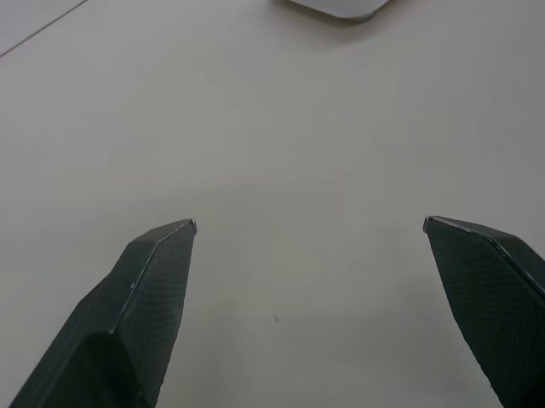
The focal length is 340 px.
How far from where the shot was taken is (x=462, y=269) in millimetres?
81

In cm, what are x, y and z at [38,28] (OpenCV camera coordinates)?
(-18.0, -13.7, 25.5)

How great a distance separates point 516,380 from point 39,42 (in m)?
0.330

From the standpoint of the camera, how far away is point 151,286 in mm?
67

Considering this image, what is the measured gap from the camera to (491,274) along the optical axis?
0.071 meters

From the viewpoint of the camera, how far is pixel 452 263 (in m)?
0.086

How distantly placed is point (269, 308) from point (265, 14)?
0.180m

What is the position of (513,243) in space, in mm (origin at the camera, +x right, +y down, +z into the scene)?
(51, 8, 70)

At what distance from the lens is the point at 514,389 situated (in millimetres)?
64

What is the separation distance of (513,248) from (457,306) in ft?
0.076

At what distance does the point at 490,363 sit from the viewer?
0.234 feet

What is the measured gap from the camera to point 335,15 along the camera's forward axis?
0.189 metres

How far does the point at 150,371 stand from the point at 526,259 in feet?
0.252

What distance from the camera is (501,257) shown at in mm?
68

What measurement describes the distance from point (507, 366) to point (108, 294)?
3.08 inches

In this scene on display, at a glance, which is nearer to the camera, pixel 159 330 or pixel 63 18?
pixel 159 330

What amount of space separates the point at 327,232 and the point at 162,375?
7.2cm

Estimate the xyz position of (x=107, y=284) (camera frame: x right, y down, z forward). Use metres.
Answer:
(-0.031, 0.015, 0.062)

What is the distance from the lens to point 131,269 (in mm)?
65
